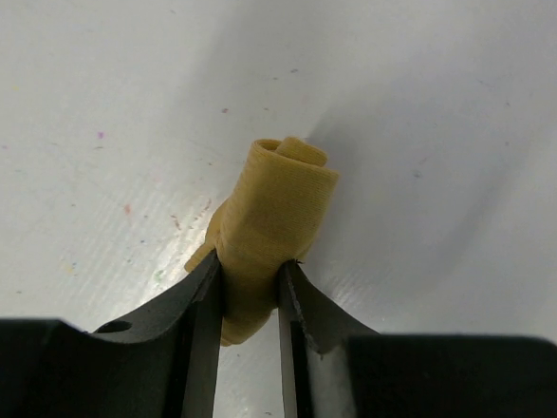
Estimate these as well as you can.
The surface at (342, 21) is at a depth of 18.3 centimeters.
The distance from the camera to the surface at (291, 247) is 12.8 centimeters.
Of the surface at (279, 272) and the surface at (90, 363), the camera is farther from the surface at (279, 272).
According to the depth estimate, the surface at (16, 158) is 19.5 centimeters from the camera.
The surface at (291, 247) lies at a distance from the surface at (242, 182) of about 2.8 centimeters.
